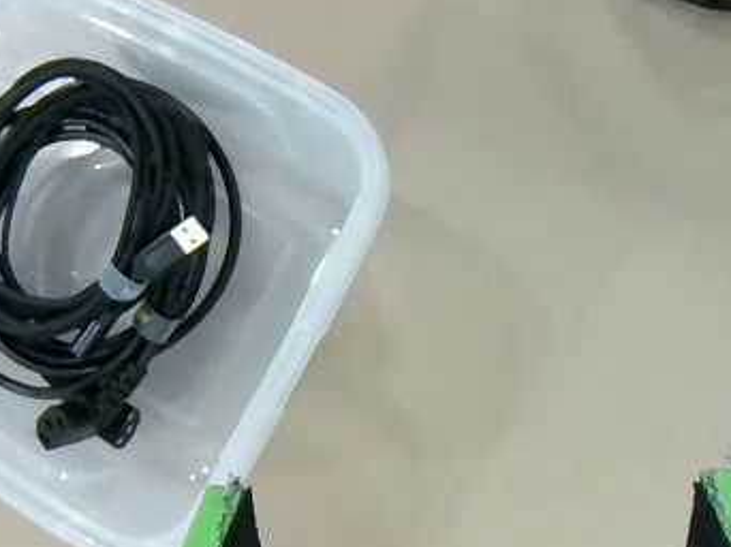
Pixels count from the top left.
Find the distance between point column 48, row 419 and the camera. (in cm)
The z-distance from the camera to point column 48, row 419 is 34.1 cm.
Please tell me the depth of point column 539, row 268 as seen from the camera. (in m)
From the viewpoint of this photo, point column 539, row 268 is 0.398 m away.
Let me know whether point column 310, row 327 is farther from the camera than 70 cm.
no
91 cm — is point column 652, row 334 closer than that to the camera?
yes
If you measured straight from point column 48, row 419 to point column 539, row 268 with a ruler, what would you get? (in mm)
Taking depth into account, point column 48, row 419 and point column 539, row 268 are 257 mm apart.
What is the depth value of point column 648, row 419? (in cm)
The camera sees point column 648, row 419 at a depth of 38.0 cm.
